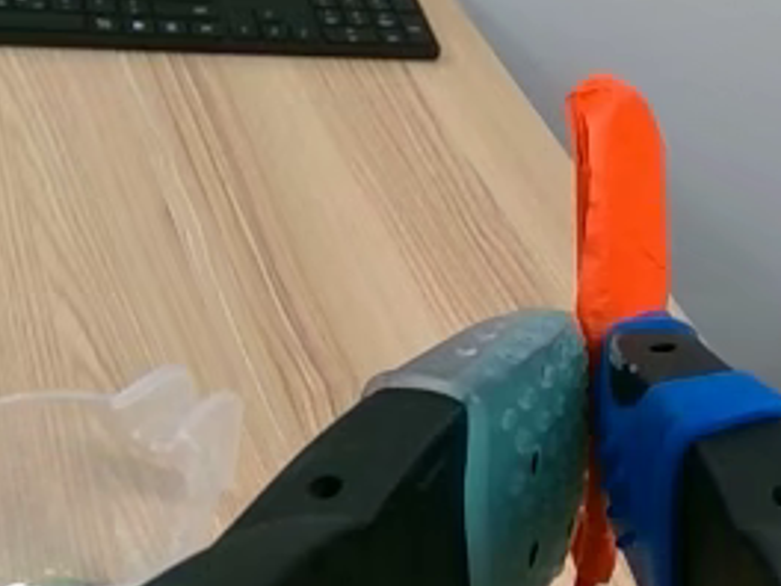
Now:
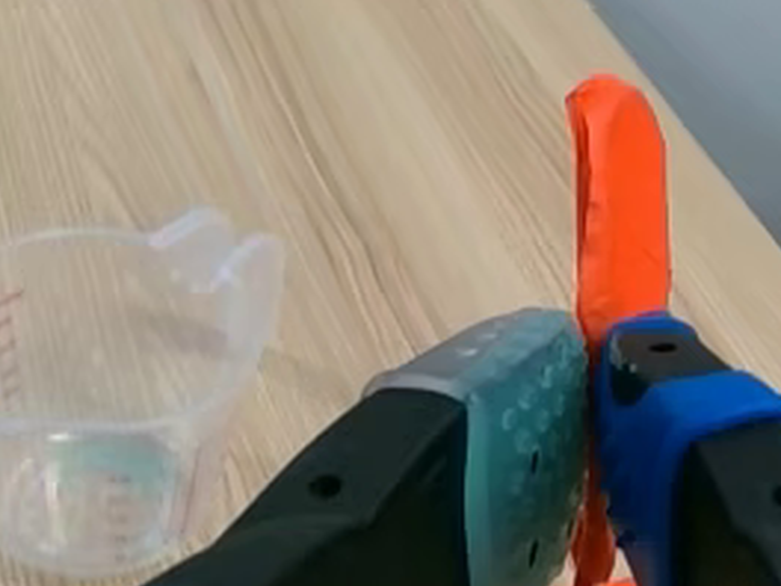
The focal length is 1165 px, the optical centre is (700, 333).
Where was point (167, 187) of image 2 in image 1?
[135, 329]
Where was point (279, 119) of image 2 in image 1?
[247, 258]
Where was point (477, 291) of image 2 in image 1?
hidden
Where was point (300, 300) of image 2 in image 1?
[261, 442]
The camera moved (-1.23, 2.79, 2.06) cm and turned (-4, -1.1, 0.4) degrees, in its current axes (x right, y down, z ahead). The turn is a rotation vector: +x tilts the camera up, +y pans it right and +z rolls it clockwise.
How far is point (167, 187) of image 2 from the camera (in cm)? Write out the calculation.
Match in image 1: (135, 329)
Lens distortion: small
With the camera's turn undone = (135, 329) rotated by (4, 1.1, -0.4) degrees = (161, 252)
Parallax in y = 252 - 187 = 65 px
Pixels from centre = 252 - 333 = -81 px
Depth = (focal length * move down - pixels from centre * move ahead) / parallax = (1165 * 2.79 - (-81) * 2.06) / 65 = (3250.35 - (-166.86)) / 65 = 3417.21 / 65 = 52.6 cm
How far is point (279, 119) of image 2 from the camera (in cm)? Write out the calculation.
Match in image 1: (247, 258)
Lens distortion: small
With the camera's turn undone = (247, 258) rotated by (4, 1.1, -0.4) degrees = (269, 180)
Parallax in y = 180 - 119 = 61 px
Pixels from centre = 180 - 333 = -153 px
Depth = (focal length * move down - pixels from centre * move ahead) / parallax = (1165 * 2.79 - (-153) * 2.06) / 61 = (3250.35 - (-315.18)) / 61 = 3565.53 / 61 = 58.5 cm
